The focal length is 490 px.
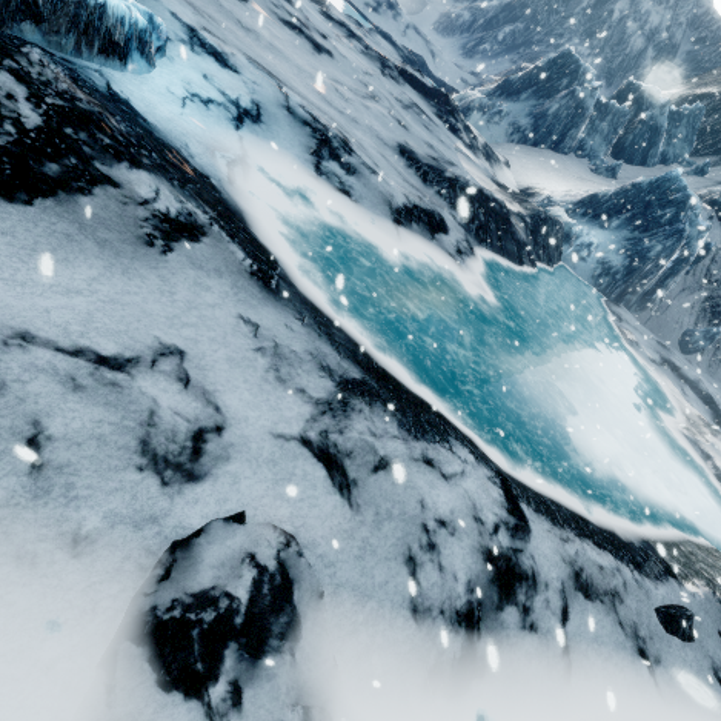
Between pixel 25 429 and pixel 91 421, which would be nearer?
pixel 25 429

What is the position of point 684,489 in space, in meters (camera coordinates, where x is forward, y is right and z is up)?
(11.87, 8.07, -3.25)

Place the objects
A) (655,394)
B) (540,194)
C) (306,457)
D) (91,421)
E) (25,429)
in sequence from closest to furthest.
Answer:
(25,429) → (91,421) → (306,457) → (655,394) → (540,194)

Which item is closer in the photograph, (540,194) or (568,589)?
(568,589)

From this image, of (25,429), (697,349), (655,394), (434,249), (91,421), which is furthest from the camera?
(697,349)

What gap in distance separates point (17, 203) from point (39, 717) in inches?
135

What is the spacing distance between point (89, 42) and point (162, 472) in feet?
20.6

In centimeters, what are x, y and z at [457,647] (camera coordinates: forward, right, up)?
(394, 81, -242)

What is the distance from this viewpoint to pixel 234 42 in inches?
449

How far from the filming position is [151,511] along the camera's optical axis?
3110 millimetres

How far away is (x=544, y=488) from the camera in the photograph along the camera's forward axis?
22.9 feet

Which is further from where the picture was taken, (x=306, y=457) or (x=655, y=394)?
(x=655, y=394)

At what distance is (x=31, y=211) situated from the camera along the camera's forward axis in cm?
387

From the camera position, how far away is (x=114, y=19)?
22.4 ft

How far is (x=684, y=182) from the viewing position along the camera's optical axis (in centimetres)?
2620

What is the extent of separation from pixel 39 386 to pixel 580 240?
81.8 ft

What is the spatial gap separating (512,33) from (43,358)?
275ft

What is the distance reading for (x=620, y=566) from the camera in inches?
244

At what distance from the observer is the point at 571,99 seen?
3378 cm

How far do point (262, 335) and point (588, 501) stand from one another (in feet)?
19.9

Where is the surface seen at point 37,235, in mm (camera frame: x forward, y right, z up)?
(3786, -2398, 907)

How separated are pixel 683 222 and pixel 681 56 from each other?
67352 millimetres

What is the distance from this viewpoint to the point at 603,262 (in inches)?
947
